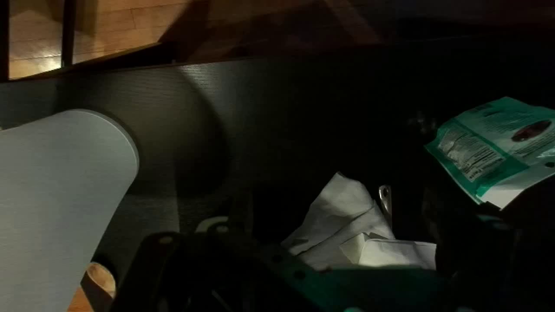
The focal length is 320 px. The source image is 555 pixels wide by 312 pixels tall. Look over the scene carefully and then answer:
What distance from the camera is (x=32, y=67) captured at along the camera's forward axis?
1293 millimetres

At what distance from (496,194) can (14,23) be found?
64.16 inches

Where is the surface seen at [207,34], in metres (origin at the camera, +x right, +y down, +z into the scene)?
(-0.274, -0.474, 1.220)

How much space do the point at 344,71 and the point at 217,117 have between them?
0.692 ft

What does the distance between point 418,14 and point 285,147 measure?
963 millimetres

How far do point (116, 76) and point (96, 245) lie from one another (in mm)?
251

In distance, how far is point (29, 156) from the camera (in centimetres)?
34.7

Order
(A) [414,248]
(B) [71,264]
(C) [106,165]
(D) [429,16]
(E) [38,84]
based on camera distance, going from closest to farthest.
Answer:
1. (B) [71,264]
2. (C) [106,165]
3. (E) [38,84]
4. (A) [414,248]
5. (D) [429,16]

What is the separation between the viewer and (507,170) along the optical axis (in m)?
0.37

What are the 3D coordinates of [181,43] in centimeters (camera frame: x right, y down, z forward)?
(-37.8, -44.4, 123.7)

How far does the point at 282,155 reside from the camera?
0.54 m

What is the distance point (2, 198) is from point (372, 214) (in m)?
0.51

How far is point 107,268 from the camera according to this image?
0.66 metres

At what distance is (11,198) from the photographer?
0.30m

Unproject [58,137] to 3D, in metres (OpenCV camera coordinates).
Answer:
(-0.279, -0.025, 0.403)

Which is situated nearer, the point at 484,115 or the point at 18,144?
the point at 18,144

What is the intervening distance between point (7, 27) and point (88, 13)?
18.62 inches

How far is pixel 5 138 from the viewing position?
0.36m

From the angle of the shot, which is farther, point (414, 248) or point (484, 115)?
point (414, 248)

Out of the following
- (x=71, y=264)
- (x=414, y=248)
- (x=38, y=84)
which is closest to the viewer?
(x=71, y=264)

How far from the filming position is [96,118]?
0.50 meters

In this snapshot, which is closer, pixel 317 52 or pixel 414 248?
pixel 317 52

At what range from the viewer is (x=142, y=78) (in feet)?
1.60
